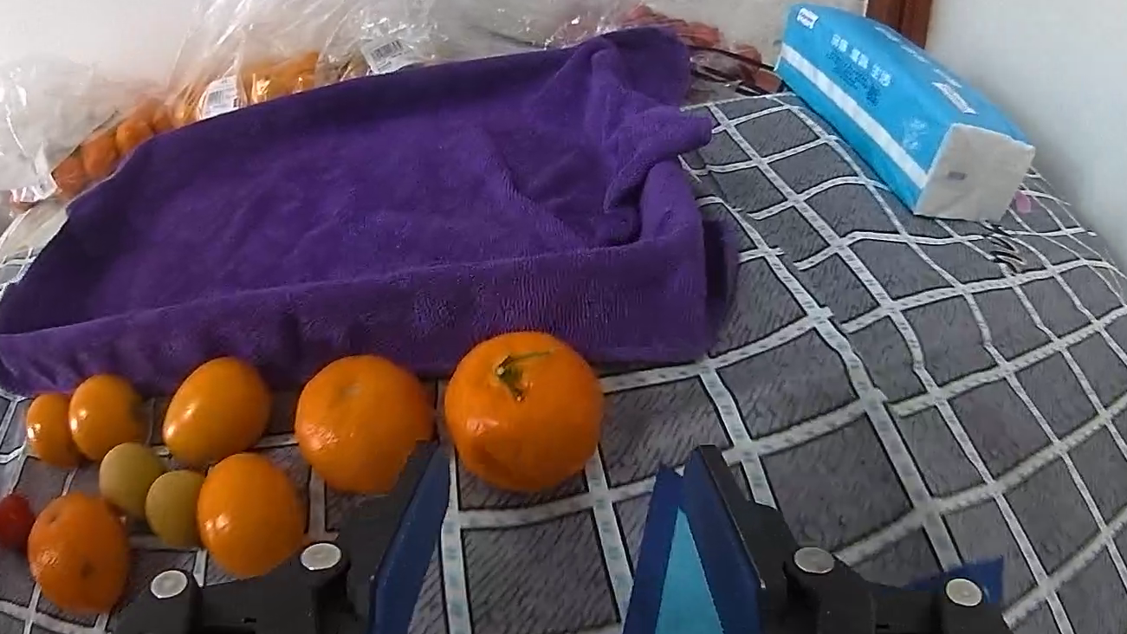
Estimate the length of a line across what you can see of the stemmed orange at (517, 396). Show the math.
True size ≈ 4.1 cm
Opposite edges: (489, 340), (561, 484)
Size in pixels = √((561 − 489)² + (484 − 340)²) = 161 px
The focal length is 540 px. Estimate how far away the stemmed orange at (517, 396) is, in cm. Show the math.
Distance = focal length × true size / size in pixels = 540 × 4.1 / 161 = 13.8 cm
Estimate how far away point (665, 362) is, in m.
0.170
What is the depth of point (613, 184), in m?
0.205
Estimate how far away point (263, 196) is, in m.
0.263
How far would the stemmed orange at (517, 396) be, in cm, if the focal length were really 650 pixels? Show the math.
Distance = focal length × true size / size in pixels = 650 × 4.1 / 161 = 16.6 cm
